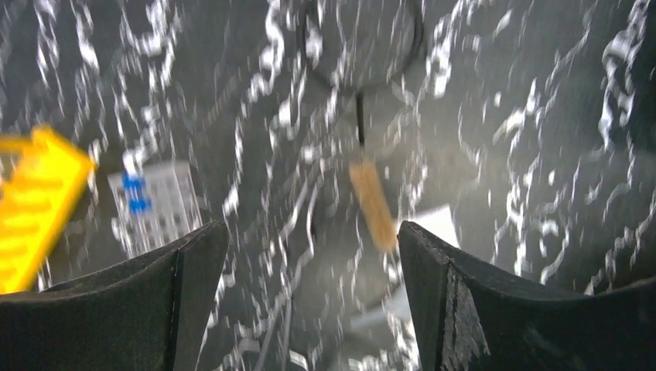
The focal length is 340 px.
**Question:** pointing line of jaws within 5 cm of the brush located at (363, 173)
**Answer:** no

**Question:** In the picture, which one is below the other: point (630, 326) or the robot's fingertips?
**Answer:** point (630, 326)

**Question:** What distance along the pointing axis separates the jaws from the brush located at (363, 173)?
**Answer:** roughly 5.4 in

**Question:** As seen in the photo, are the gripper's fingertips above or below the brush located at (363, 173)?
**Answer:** below

